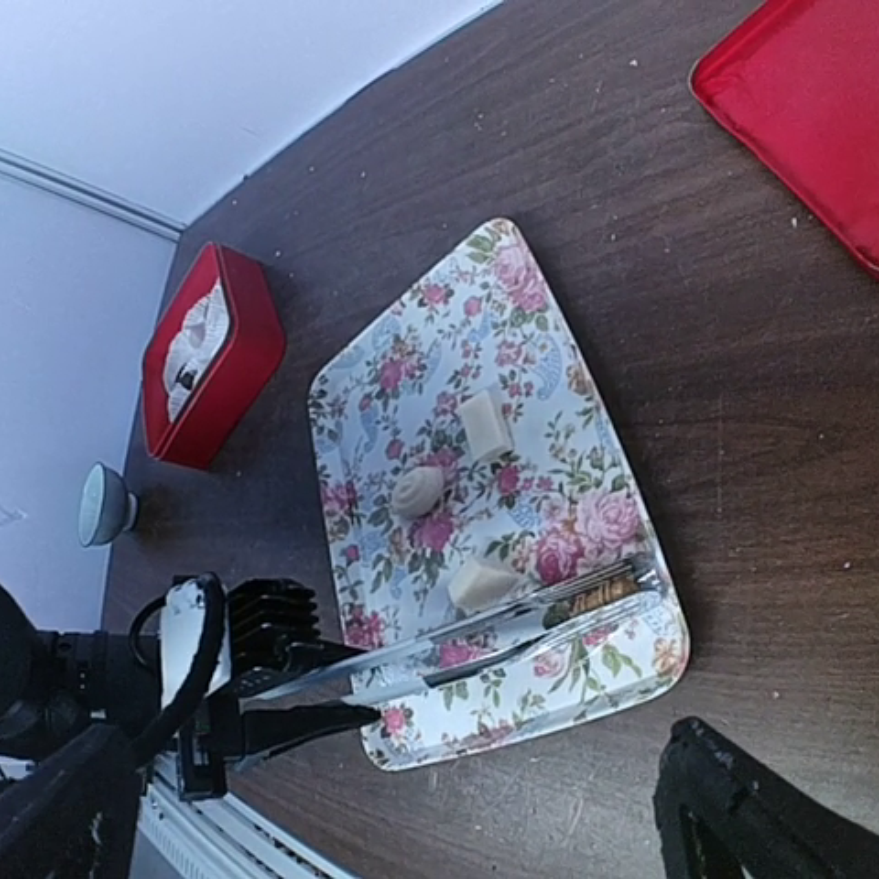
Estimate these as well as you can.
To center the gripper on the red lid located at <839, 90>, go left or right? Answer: right
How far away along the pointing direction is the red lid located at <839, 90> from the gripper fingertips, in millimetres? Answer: 217mm
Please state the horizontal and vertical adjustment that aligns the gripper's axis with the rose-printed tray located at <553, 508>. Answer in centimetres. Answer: right by 8.4cm; down by 7.1cm
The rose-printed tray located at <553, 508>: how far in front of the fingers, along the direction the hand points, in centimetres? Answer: 20.7cm
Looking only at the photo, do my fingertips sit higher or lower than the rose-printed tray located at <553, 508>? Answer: lower
